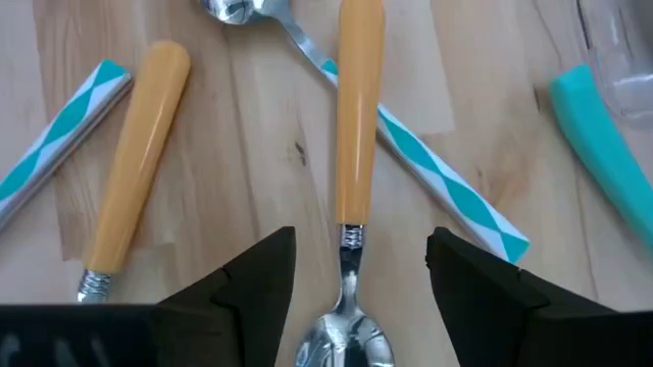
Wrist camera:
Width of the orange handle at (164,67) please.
About 0.017 metres.

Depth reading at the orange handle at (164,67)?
About 0.138 metres.

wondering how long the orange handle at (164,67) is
About 0.098 metres.

